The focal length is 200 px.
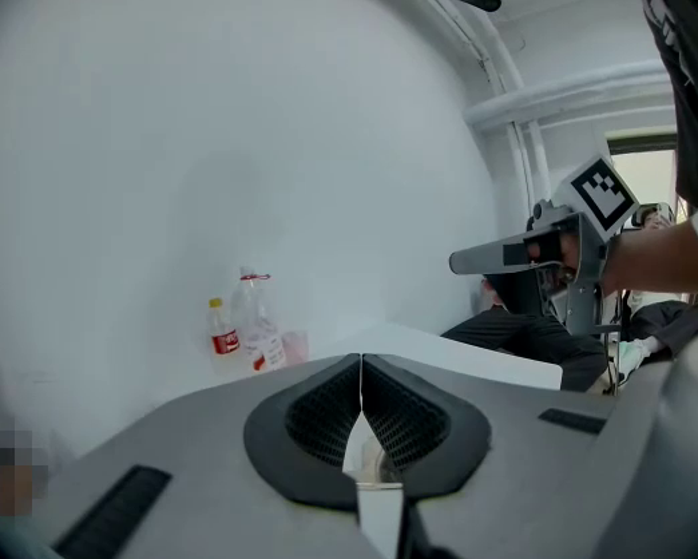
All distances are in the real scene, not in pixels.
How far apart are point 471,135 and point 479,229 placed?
844 mm

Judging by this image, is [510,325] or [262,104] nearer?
[262,104]

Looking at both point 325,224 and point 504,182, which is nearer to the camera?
point 325,224

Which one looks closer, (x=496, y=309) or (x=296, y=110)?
(x=296, y=110)

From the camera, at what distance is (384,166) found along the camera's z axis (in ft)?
2.40

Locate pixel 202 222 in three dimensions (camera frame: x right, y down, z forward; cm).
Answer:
(-35.3, -12.7, 41.5)

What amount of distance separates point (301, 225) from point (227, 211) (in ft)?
0.67

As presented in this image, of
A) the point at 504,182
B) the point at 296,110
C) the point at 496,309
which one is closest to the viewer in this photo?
the point at 296,110

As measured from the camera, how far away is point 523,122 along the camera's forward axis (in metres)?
1.08

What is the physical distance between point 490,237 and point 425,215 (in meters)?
1.08

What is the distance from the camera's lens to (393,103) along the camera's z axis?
2.410 feet

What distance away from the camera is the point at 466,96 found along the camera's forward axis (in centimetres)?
127.5

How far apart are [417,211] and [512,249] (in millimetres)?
809

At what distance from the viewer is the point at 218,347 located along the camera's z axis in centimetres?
42.8

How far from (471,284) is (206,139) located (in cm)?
160.5

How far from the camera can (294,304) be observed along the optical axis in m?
0.58

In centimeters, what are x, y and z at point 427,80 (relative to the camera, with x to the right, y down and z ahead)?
(50.3, -129.0, 89.5)

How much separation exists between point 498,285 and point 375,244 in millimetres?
568

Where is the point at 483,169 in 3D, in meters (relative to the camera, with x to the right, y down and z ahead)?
(1.216, -0.977, 1.437)

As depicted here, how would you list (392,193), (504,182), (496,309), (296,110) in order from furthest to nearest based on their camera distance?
(504,182), (496,309), (392,193), (296,110)

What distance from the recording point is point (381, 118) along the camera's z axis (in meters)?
0.70

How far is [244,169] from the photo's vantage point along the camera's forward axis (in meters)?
0.45

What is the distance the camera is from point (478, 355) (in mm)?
479
